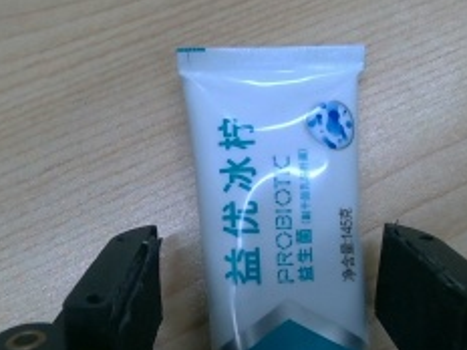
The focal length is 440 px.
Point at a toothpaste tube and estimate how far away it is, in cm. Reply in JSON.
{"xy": [270, 95], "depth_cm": 10.3}
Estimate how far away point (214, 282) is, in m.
0.096
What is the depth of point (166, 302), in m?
0.114
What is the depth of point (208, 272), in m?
0.098
